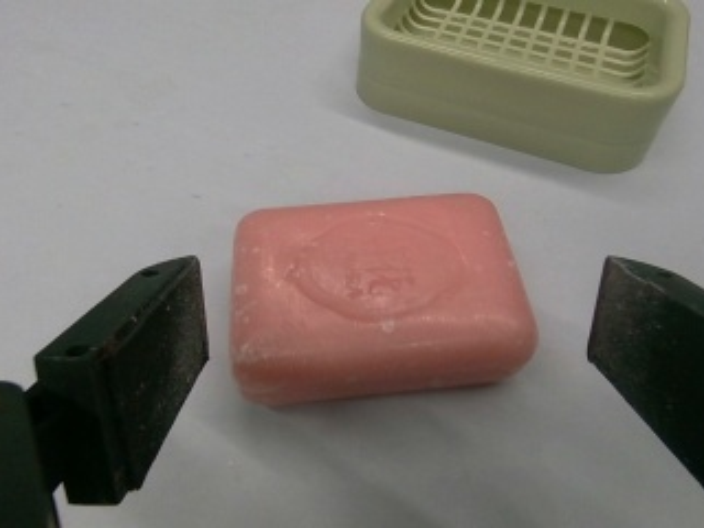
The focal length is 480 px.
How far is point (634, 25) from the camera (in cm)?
20.6
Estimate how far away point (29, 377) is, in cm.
13.6
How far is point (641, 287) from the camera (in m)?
0.081
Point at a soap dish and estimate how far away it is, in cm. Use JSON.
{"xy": [548, 78], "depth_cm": 16.6}
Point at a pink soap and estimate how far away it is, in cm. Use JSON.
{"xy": [383, 306], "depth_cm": 11.8}
